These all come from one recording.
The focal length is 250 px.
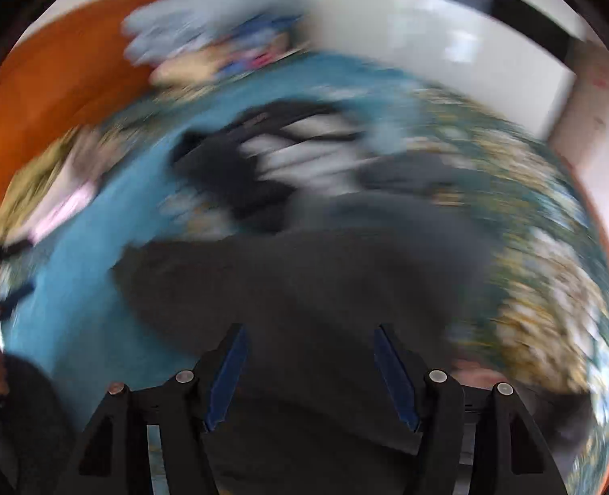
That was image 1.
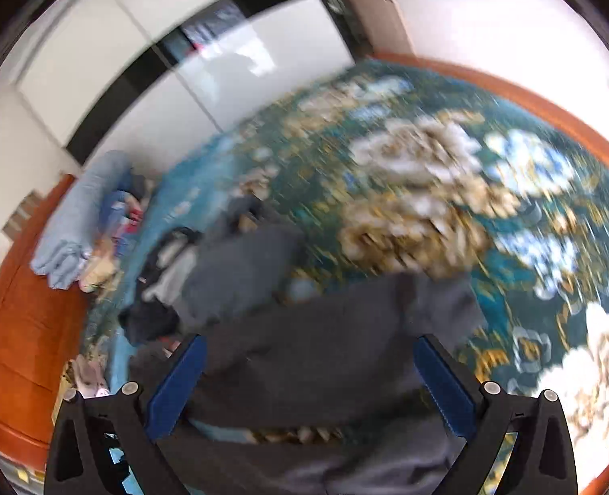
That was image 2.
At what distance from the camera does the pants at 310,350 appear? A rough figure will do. around 292 mm
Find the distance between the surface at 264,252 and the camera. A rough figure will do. around 391 mm
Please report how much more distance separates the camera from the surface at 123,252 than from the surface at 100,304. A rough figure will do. around 150 mm
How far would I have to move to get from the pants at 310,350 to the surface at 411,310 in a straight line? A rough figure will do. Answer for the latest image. around 133 mm
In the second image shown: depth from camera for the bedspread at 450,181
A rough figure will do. around 389 mm
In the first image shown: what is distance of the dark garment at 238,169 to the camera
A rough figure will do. around 348 mm
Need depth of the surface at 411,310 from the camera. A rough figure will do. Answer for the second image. around 256 mm
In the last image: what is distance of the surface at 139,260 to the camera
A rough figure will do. around 786 mm
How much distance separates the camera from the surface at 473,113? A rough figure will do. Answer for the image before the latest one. around 777 mm
